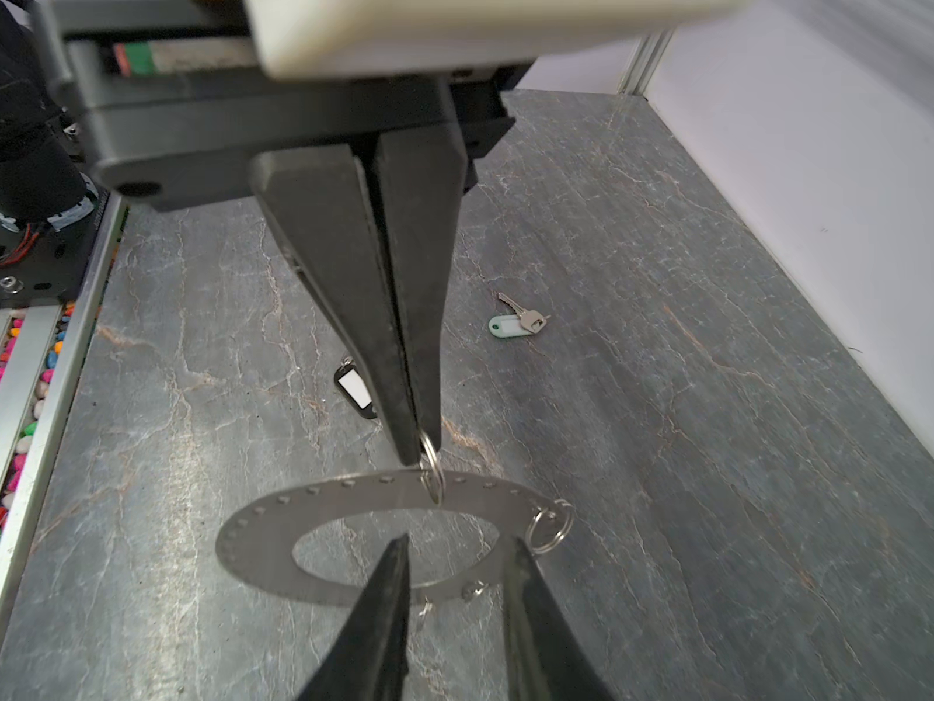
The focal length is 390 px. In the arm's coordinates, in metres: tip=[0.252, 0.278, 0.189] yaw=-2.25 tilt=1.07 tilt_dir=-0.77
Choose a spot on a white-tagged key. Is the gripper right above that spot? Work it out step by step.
White-tagged key: at (532, 319)
Where the gripper would land: (404, 600)
Error right in the image ~ 0.105 m
Error up in the image ~ 0.208 m
Image right, in the arm's axes = (cos(yaw), sin(yaw)) = (cos(-2.25), sin(-2.25)) = (-0.628, -0.778)
Image up, in the arm's axes = (-sin(yaw), cos(yaw)) = (0.778, -0.628)
Move = error right * image right + error up * image up = 0.105 * (-0.628, -0.778) + 0.208 * (0.778, -0.628) = (0.096, -0.212) m
New position = tip + move = (0.252, 0.278) + (0.096, -0.212) = (0.348, 0.066) m
Distance to move = sqrt(0.096**2 + (-0.212)**2) = 0.233 m
Lined up (within 0.02 m)? 0.233 >= 0.02, so no
